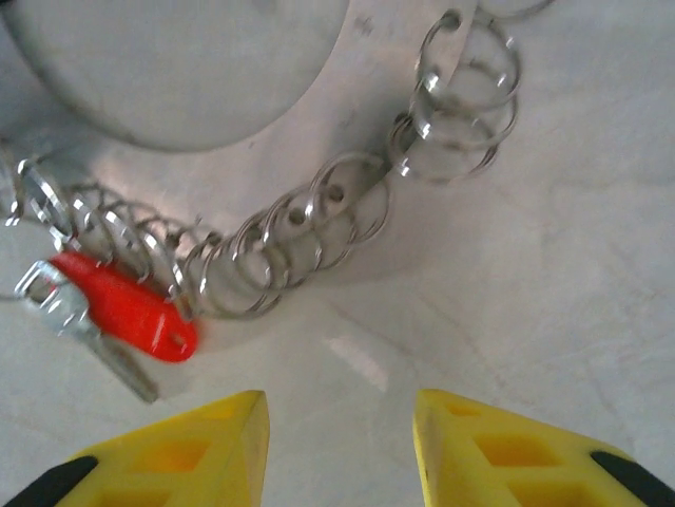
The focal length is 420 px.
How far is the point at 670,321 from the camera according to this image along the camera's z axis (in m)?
0.10

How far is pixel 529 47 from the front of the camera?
0.298 ft

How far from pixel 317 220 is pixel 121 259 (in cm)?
5.8

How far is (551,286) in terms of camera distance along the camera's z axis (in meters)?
0.10

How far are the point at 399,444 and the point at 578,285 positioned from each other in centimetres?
6.8

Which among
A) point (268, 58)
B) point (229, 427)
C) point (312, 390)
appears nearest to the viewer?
point (229, 427)

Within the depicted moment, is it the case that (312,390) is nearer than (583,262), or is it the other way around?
(583,262)

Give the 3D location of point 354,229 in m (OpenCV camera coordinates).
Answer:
(0.006, -0.006, 0.107)

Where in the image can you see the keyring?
(317, 211)

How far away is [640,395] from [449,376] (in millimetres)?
50

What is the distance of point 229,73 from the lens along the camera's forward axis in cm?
10.0

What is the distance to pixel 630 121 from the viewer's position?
0.303ft

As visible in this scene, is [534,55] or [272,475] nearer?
[534,55]

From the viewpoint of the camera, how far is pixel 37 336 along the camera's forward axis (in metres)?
0.13

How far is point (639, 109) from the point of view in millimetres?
91

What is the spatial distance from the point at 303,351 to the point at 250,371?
18mm

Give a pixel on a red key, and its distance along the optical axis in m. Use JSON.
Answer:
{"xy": [121, 306], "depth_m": 0.118}

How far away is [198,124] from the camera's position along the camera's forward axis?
4.12 inches

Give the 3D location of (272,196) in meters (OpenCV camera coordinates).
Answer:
(-0.016, -0.015, 0.107)
